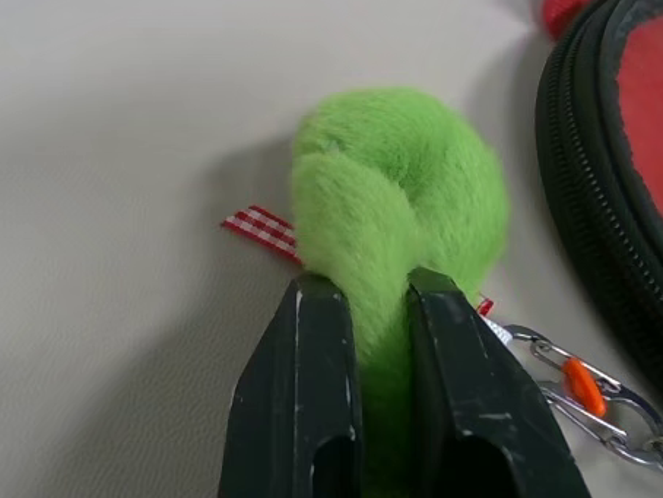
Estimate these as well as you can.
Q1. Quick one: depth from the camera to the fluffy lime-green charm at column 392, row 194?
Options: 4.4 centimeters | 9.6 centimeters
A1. 9.6 centimeters

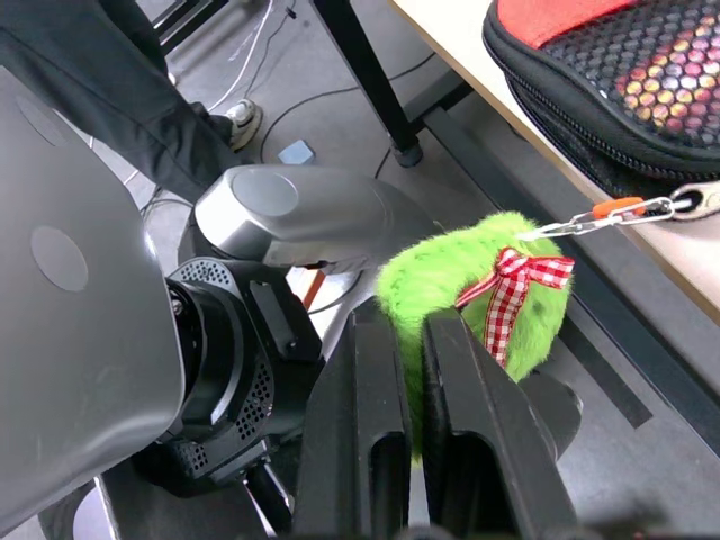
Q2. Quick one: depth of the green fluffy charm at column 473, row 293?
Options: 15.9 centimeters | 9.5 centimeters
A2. 9.5 centimeters

